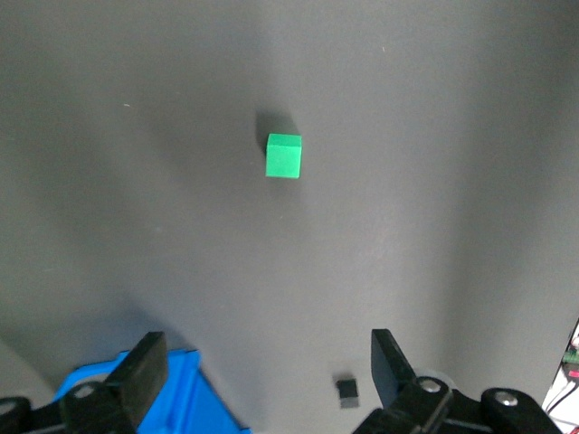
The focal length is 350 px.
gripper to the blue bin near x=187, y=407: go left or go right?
Left.
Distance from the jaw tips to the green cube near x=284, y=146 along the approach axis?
About 0.207 meters.
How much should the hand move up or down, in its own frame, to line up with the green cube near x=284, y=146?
Up by 0.120 meters.
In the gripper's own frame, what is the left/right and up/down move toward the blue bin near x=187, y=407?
Left by 0.142 meters, down by 0.237 meters.
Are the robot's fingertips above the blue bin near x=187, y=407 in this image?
Yes.
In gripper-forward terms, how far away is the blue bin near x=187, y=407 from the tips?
About 0.321 meters.
